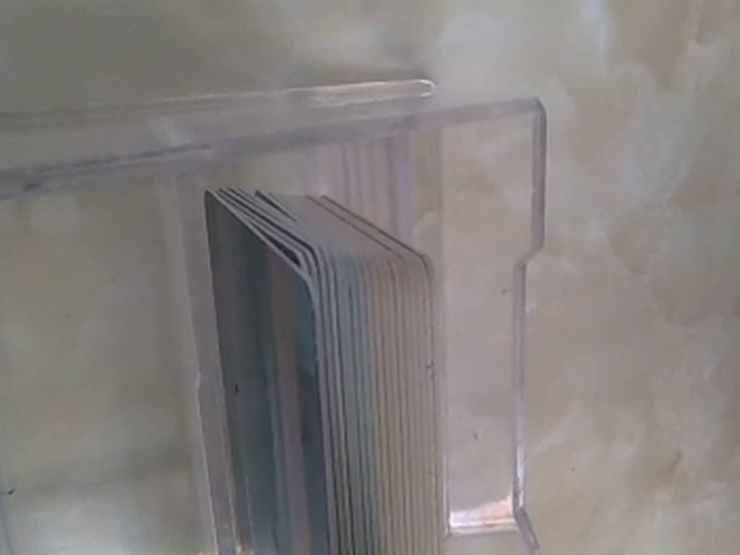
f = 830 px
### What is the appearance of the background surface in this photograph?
A beige, marble-patterned surface.

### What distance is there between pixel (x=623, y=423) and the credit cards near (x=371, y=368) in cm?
~17.3 cm

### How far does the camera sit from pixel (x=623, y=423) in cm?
~23.8 cm

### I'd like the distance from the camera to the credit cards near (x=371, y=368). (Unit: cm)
~8.5 cm

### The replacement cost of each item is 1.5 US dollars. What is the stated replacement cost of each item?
The stated replacement cost of each item is 1.5 US dollars.

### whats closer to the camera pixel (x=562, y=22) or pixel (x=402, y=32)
pixel (x=402, y=32)

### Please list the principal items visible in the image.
A stack of thin, rounded-corner cards and a clear plastic holder.

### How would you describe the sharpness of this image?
Somewhat soft and slightly blurry.

